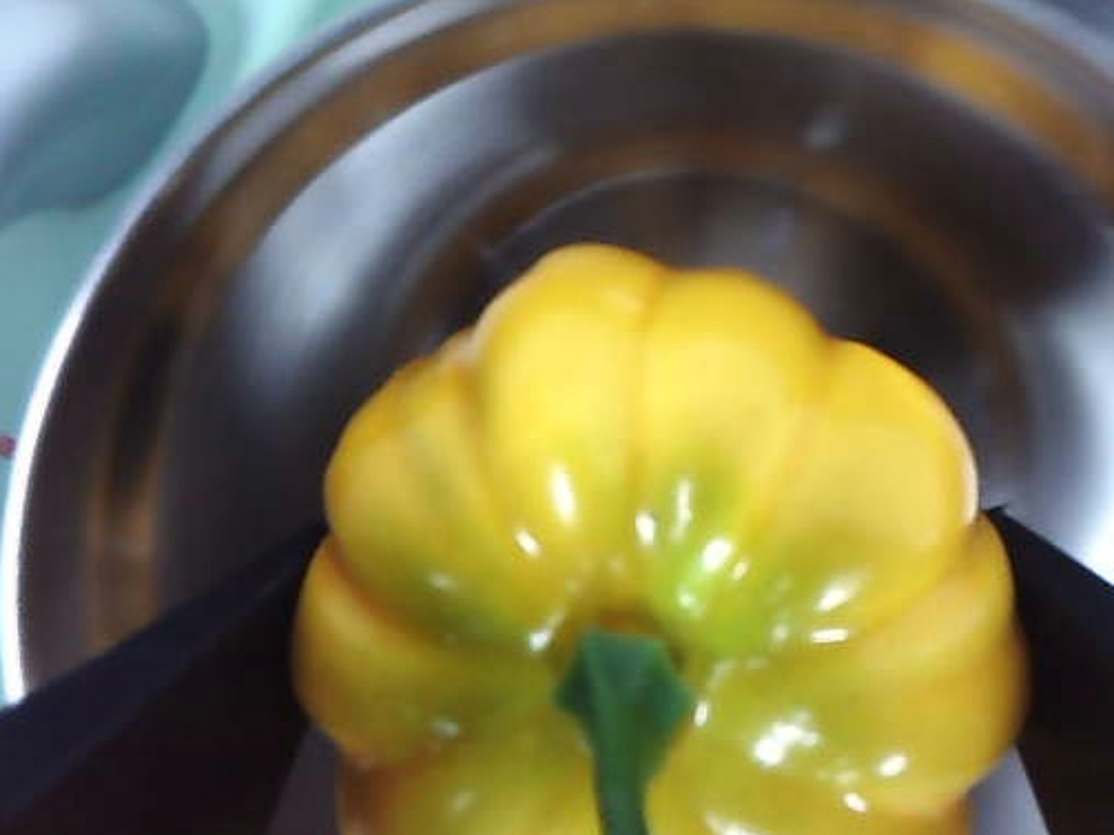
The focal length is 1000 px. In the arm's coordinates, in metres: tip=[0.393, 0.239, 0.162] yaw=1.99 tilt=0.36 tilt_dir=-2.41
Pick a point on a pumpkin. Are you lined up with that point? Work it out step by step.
Pumpkin: pixel (658, 605)
Going straight down, the gripper lands at: (661, 551)
Offset right in the image ≈ 0.003 m
Offset up in the image ≈ 0.003 m
Image right, in the arm's axes = (cos(yaw), sin(yaw)) = (cos(1.99), sin(1.99)) = (-0.407, 0.913)
Image up, in the arm's axes = (-sin(yaw), cos(yaw)) = (-0.913, -0.407)
Move = offset right * image right + offset up * image up = 0.003 * (-0.407, 0.913) + 0.003 * (-0.913, -0.407) = (-0.004, 0.002) m
New position = tip + move = (0.393, 0.239) + (-0.004, 0.002) = (0.389, 0.241) m
Distance to move = sqrt((-0.004)^2 + 0.002^2) = 0.004 m
Lined up (within 0.02 m)? 0.004 < 0.02, so yes
